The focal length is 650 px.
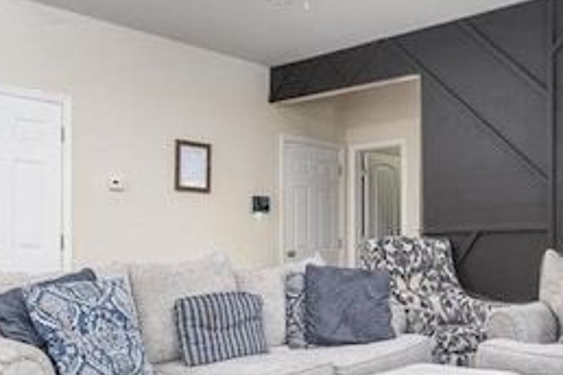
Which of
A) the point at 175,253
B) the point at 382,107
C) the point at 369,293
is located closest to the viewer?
the point at 369,293

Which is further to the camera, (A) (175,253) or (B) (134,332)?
(A) (175,253)

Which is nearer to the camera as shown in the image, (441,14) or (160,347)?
(160,347)

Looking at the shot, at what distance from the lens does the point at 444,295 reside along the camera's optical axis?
4493 millimetres

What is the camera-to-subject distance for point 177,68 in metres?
5.96

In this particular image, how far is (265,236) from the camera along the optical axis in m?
6.49

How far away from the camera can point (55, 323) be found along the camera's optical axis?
8.69ft

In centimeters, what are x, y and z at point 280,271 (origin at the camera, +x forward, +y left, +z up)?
(390, -1, -52)

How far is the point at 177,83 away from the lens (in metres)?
5.94

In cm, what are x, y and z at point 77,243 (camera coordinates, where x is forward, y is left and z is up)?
(518, 154, -45)

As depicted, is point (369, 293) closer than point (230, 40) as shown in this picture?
Yes

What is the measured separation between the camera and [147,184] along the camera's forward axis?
5.63 m

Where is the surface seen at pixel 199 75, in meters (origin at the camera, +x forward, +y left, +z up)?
(6.11, 0.70, 0.99)

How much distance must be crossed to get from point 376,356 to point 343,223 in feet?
12.8

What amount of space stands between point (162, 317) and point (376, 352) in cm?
116

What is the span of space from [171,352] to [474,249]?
2.69m

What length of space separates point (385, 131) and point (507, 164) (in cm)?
230

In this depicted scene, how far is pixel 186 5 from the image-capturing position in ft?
16.5

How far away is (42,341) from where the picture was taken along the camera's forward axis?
2654 mm

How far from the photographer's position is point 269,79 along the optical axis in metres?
6.68

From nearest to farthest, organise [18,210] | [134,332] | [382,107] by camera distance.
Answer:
[134,332], [18,210], [382,107]

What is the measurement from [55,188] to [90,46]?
1161 millimetres

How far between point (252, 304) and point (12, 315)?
3.98 ft
